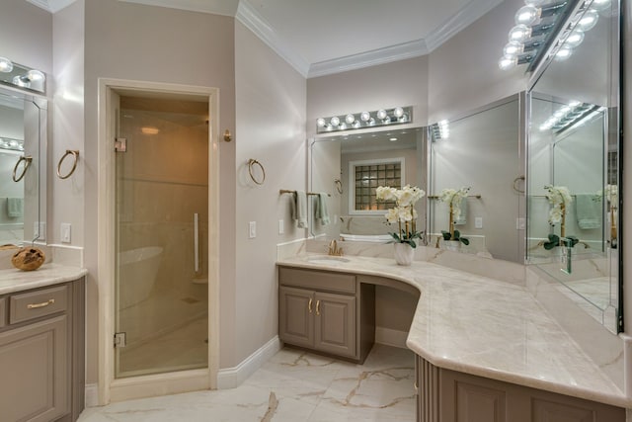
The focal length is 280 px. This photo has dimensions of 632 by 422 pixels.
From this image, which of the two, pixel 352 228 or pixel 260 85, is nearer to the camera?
pixel 260 85

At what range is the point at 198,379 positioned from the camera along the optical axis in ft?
6.69

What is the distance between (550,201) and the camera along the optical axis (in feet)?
4.54

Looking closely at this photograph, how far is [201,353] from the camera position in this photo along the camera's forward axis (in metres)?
2.13

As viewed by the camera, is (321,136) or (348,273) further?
(321,136)

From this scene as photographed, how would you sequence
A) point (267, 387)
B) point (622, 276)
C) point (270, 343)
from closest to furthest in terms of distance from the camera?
1. point (622, 276)
2. point (267, 387)
3. point (270, 343)

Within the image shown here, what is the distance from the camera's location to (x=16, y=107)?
1.86 m

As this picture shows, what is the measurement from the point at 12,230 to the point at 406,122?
3113mm

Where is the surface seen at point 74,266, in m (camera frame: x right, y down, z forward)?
(-1.61, 0.37, 1.88)

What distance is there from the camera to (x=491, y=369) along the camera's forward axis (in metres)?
0.85

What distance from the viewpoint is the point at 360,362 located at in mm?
2363

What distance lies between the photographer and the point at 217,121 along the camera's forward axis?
6.63 ft

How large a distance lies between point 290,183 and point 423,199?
1256 mm

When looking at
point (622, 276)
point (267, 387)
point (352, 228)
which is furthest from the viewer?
point (352, 228)

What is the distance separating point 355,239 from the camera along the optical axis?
2.89m

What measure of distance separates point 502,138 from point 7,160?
3.27 metres

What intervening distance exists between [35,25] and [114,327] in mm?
2138

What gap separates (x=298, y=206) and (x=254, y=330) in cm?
116

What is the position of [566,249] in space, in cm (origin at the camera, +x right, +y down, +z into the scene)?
(110, 17, 123)

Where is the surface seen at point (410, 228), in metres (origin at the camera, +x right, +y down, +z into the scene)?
(0.87, 0.16, 2.59)

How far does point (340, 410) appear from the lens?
183cm

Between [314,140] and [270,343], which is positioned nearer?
[270,343]

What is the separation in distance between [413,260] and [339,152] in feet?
4.26
